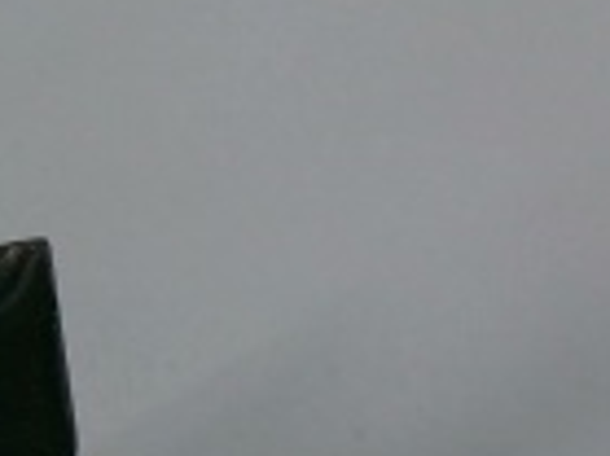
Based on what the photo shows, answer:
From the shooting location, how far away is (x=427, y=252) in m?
0.180

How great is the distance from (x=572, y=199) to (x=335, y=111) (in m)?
0.055

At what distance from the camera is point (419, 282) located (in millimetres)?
175

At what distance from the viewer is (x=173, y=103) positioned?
0.215 m

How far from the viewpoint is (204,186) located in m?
0.198

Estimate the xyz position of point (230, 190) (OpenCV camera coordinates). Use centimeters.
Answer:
(-1.4, -0.7, 19.7)

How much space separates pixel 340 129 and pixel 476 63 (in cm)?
3.5

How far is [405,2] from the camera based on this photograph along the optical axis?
227mm

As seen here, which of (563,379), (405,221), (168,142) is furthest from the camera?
(168,142)

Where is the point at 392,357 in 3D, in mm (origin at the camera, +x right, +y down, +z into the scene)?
(16, 23, 166)

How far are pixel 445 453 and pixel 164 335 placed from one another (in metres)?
0.056

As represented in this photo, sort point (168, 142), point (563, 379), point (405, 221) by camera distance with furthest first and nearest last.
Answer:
point (168, 142), point (405, 221), point (563, 379)

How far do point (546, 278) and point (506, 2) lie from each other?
0.080 meters

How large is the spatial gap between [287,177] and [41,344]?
0.108 metres

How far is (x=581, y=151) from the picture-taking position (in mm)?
190

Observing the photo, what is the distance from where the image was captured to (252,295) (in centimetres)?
17.9

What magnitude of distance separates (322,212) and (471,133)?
0.118 feet

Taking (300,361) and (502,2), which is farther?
(502,2)

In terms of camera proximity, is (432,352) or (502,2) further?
(502,2)

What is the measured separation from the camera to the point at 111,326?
180mm

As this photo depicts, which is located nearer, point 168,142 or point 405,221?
point 405,221

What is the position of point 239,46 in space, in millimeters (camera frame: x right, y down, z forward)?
(-14, -41, 224)

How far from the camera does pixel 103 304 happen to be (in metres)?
0.183
